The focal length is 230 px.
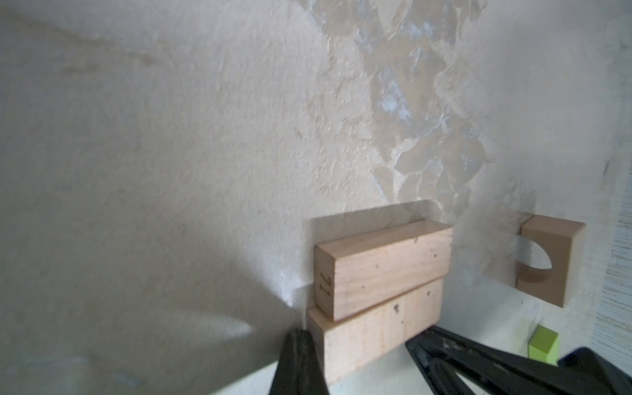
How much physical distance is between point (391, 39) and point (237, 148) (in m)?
0.08

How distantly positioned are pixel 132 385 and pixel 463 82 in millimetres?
194

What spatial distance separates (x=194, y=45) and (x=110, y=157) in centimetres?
3.8

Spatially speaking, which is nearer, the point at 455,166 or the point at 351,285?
the point at 351,285

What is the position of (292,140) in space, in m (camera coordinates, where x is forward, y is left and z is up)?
(0.085, 0.009, 0.020)

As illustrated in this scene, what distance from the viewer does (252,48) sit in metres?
0.07

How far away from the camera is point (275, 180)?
8.4cm

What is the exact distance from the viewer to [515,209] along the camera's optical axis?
0.20m

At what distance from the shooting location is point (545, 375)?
119 millimetres

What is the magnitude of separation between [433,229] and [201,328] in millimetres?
110

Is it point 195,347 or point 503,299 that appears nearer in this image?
point 195,347

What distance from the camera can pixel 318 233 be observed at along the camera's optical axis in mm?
98

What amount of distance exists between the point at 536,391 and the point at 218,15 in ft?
0.61

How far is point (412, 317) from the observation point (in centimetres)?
11.8

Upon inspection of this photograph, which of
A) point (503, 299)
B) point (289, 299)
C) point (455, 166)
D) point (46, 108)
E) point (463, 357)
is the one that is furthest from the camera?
point (503, 299)

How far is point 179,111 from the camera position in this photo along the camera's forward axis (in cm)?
6.5

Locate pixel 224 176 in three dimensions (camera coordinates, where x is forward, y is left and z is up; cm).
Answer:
(7.4, 3.1, 0.6)

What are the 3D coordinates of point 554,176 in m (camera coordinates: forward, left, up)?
(0.231, -0.220, 0.018)

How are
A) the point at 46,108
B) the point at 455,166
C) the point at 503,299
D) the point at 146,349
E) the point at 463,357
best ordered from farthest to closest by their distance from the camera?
the point at 503,299
the point at 455,166
the point at 463,357
the point at 146,349
the point at 46,108

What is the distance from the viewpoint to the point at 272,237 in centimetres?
8.7

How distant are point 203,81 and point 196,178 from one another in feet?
0.09

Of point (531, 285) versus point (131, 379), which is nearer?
point (131, 379)

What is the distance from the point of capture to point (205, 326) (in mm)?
79
